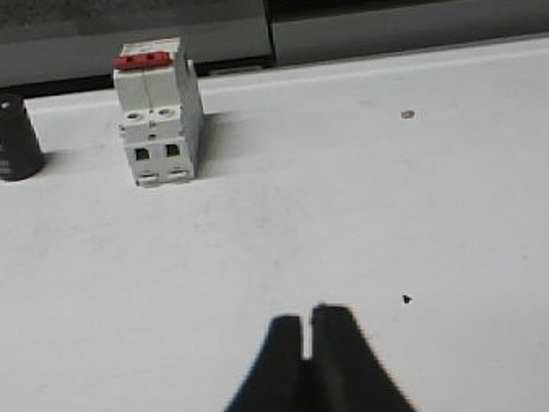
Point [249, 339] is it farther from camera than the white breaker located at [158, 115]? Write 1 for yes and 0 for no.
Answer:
0
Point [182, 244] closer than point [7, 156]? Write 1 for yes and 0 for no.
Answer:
1
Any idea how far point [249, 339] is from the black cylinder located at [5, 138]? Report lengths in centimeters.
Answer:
22 cm.
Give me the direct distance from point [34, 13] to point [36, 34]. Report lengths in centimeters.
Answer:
3 cm.
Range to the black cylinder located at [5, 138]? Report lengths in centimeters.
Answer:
48 cm.
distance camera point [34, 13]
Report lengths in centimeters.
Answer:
54 cm.
